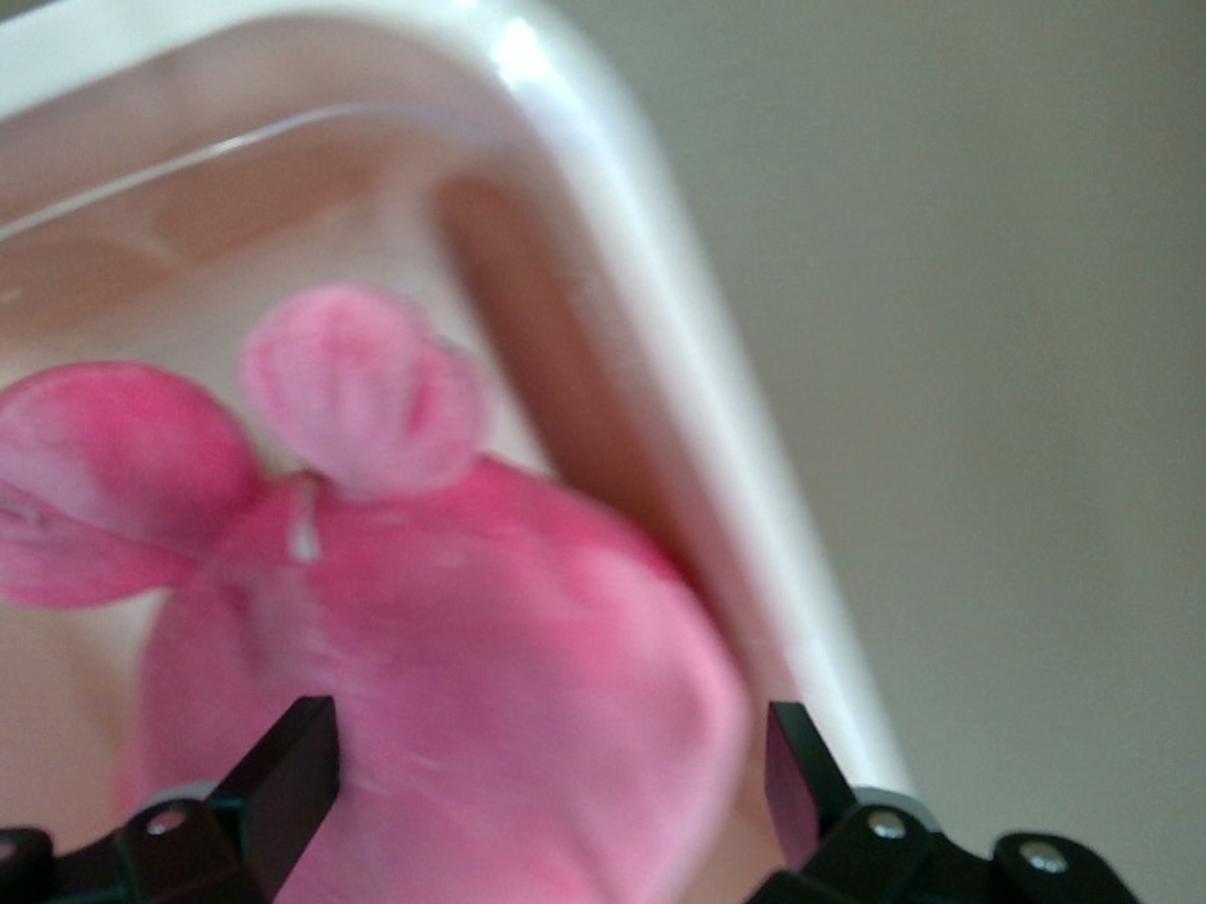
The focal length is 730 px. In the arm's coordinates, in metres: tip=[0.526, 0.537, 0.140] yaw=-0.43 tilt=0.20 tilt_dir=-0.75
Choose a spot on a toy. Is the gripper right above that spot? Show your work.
Toy: at (524, 669)
Spot straight below the gripper: (557, 711)
Offset right in the image: about -0.007 m
Offset up in the image: about 0.010 m
Image right, in the arm's axes = (cos(yaw), sin(yaw)) = (cos(-0.43), sin(-0.43)) = (0.909, -0.417)
Image up, in the arm's axes = (-sin(yaw), cos(yaw)) = (0.417, 0.909)
Move = offset right * image right + offset up * image up = -0.007 * (0.909, -0.417) + 0.010 * (0.417, 0.909) = (-0.002, 0.012) m
Target = tip + move = (0.526, 0.537) + (-0.002, 0.012) = (0.524, 0.549) m
Length of the move = sqrt((-0.002)^2 + 0.012^2) = 0.012 m
Lined up (within 0.02 m)? 0.012 < 0.02, so yes
